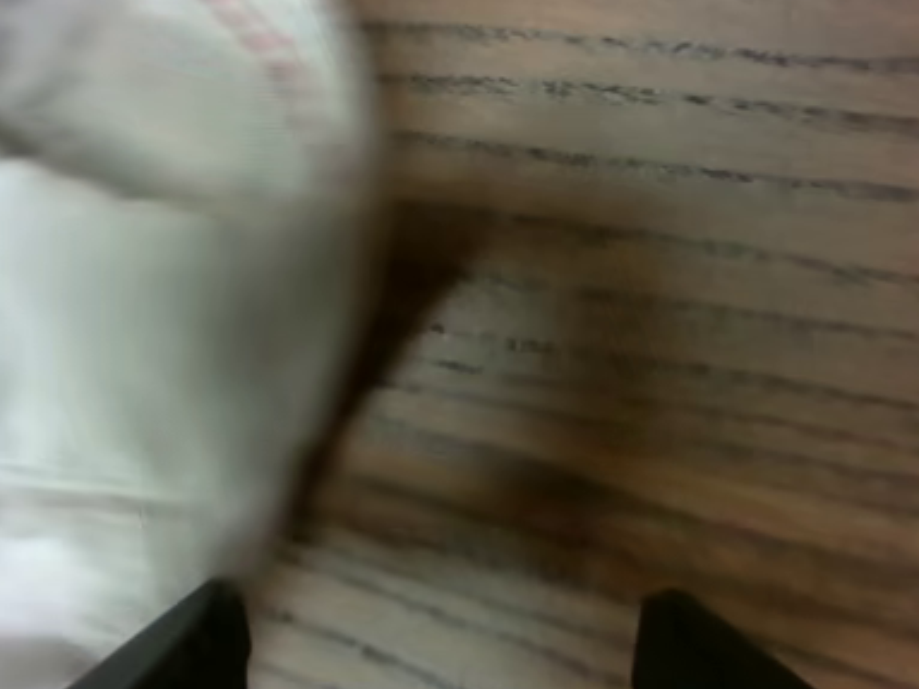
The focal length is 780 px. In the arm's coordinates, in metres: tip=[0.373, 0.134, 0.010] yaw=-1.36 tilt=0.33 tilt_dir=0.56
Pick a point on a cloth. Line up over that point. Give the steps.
Cloth: pixel (27, 150)
Going straight down, the gripper lands at: (454, 564)
Offset right in the picture ≈ -0.065 m
Offset up in the picture ≈ 0.060 m
Picture right, in the arm's axes = (cos(yaw), sin(yaw)) = (cos(-1.36), sin(-1.36)) = (0.209, -0.978)
Picture up, in the arm's axes = (-sin(yaw), cos(yaw)) = (0.978, 0.209)
Move = offset right × picture right + offset up × picture up = -0.065 × (0.209, -0.978) + 0.060 × (0.978, 0.209) = (0.045, 0.076) m
New position = tip + move = (0.373, 0.134) + (0.045, 0.076) = (0.418, 0.210) m
Distance to move = √(0.045² + 0.076²) = 0.088 m
Already lined up (within 0.02 m)? 0.088 ≥ 0.02, so no
